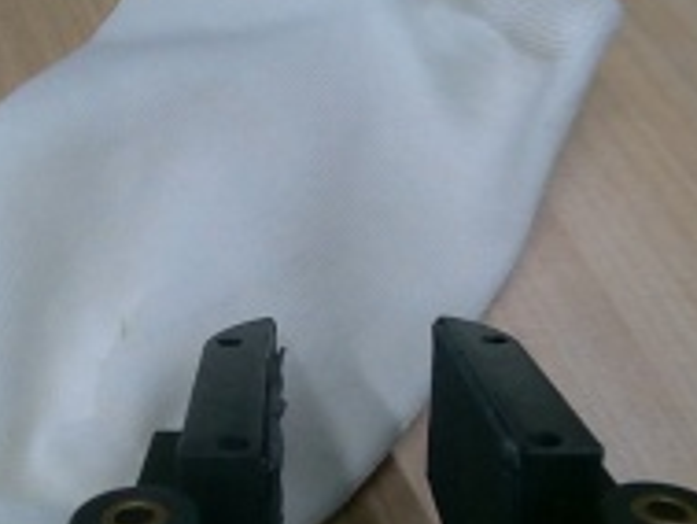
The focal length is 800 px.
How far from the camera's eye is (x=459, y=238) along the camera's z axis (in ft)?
0.434

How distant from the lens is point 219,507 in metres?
0.067

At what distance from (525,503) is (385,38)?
9.8 centimetres

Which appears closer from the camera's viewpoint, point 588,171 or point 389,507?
point 389,507

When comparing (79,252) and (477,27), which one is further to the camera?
(477,27)

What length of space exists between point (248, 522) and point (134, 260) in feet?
0.159

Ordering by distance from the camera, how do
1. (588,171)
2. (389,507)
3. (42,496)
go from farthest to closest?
(588,171)
(389,507)
(42,496)

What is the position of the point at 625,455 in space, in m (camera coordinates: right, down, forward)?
(0.041, 0.029, 0.122)

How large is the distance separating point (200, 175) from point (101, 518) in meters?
0.061

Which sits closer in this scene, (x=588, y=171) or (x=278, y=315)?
(x=278, y=315)

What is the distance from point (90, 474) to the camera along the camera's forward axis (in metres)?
0.091

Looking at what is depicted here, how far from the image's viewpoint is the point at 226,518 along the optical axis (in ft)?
0.221

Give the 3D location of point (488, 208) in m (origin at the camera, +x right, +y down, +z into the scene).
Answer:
(0.023, -0.009, 0.135)

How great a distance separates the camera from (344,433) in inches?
3.88

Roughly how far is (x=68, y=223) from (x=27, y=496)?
0.121 ft

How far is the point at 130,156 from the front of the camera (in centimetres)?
11.3

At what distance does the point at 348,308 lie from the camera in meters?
0.107

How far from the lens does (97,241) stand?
10.6cm

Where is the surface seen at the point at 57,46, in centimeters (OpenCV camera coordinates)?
(-5.2, -3.8, 14.3)

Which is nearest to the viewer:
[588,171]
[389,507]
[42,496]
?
[42,496]

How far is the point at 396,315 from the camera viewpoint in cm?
10.8

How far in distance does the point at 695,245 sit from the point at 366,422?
0.238 ft

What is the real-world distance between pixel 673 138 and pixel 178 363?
0.100 metres
